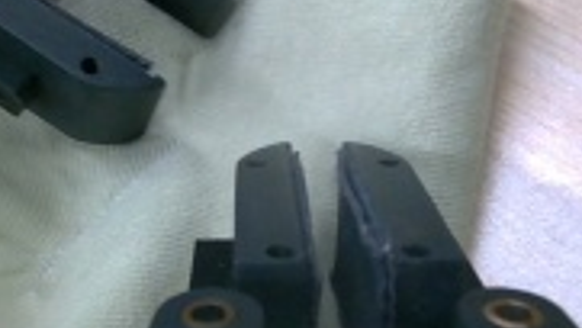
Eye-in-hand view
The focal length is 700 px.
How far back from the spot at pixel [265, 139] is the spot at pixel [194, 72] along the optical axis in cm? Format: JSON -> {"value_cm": 2.2}
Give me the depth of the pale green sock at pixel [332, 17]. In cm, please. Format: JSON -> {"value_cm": 10.7}
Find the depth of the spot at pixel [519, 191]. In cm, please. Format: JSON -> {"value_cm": 11.1}
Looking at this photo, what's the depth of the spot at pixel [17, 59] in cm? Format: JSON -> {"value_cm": 11.2}
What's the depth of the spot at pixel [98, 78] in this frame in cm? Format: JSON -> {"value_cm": 11.0}
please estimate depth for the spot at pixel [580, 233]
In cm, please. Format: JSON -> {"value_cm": 10.6}
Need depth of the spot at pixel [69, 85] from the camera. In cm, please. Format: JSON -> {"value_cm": 11.2}
